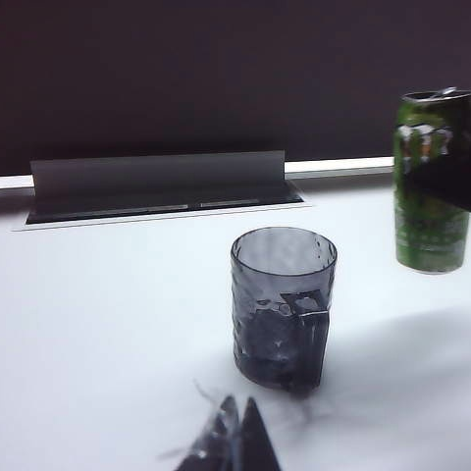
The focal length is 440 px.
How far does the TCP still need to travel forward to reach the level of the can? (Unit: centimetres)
around 25.9cm
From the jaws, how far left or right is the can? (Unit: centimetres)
11.9cm to the right
